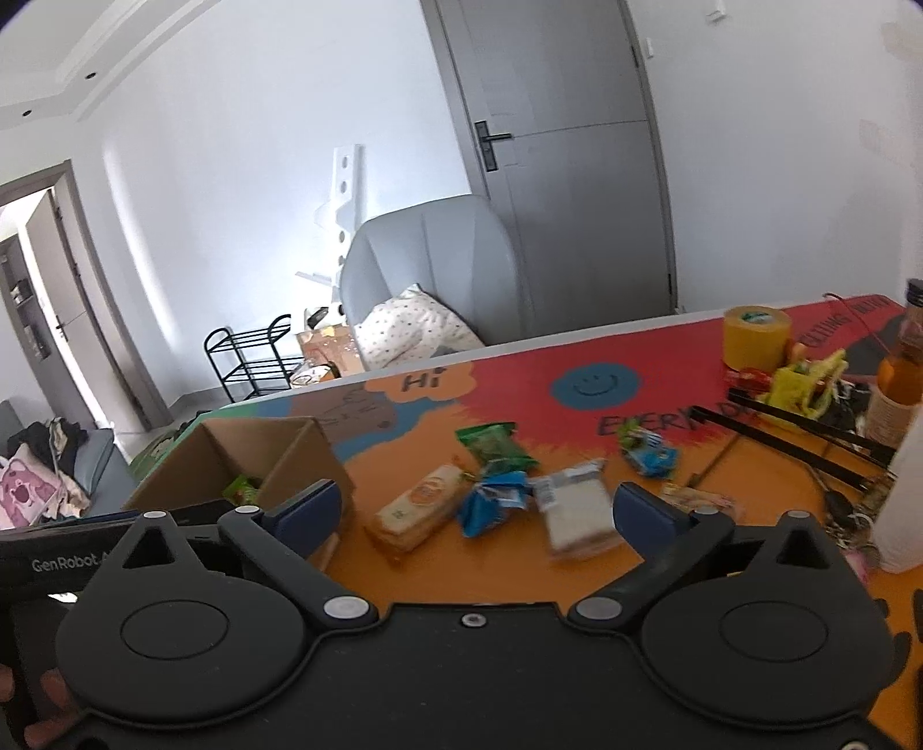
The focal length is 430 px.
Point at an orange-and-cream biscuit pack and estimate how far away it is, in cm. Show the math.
Location: (418, 507)
Endpoints: (407, 489), (440, 528)
Apparent span = √((440 − 407)² + (528 − 489)²) = 51 px
Actual span ≈ 4.1 cm
Distance = focal length × actual span ÷ apparent span = 430 × 4.1 ÷ 51 = 34.6 cm
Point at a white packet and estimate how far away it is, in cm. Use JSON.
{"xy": [577, 513], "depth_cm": 27.6}
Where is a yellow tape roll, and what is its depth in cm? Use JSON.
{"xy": [756, 338], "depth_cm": 36.4}
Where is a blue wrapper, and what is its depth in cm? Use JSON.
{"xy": [491, 505], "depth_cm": 30.3}
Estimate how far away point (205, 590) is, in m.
0.05
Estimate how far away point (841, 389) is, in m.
0.29
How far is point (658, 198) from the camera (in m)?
1.70
